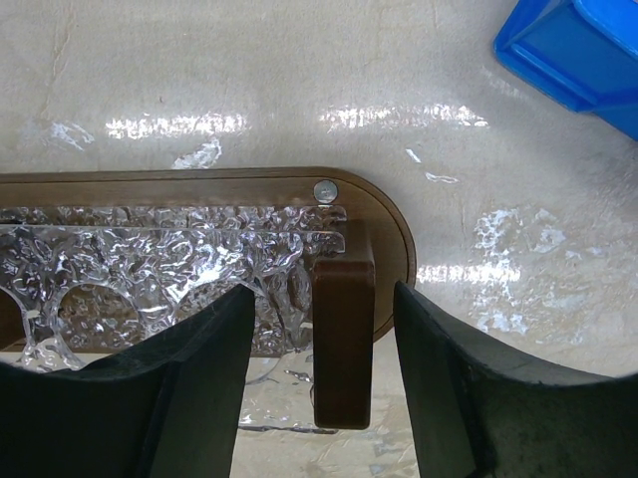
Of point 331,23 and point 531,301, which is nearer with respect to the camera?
point 331,23

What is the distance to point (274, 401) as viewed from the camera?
0.141 m

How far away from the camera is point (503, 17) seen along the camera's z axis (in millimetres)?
190

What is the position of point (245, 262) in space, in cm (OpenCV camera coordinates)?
(-2.7, 0.6, 13.2)

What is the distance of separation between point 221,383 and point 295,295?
4.0cm

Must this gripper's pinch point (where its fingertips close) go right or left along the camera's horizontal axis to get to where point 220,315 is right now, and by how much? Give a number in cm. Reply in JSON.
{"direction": "left", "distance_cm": 2.8}

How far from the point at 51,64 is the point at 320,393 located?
22.5cm

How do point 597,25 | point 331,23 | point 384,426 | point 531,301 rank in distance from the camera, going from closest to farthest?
point 597,25
point 331,23
point 531,301
point 384,426

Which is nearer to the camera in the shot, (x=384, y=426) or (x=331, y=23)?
(x=331, y=23)

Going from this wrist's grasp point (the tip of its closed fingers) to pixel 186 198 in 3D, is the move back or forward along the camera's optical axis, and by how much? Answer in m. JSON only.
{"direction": "forward", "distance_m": 0.045}

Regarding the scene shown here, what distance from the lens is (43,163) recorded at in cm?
22.4

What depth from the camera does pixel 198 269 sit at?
0.132 metres

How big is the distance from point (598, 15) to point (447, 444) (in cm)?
12.8

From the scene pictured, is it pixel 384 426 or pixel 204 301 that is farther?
pixel 384 426

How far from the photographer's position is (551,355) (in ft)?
0.749

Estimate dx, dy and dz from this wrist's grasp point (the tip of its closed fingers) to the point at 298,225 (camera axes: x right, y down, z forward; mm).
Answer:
(-12, -27, 38)

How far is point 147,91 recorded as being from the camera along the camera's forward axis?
8.29 inches

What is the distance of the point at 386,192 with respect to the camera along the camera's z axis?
0.702 ft

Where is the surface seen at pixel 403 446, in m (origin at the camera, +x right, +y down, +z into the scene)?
(0.049, 0.129, 0.250)

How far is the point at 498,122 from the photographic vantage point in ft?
0.661

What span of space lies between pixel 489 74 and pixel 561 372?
0.569ft

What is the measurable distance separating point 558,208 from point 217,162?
0.614ft

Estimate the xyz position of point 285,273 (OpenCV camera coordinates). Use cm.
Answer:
(-1.4, 0.9, 13.2)

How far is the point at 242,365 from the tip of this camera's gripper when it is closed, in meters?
0.040

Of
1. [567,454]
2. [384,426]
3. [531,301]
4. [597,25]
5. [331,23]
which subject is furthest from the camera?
[384,426]

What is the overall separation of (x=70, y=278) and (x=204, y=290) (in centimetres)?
4.7

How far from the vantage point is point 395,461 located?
252 mm
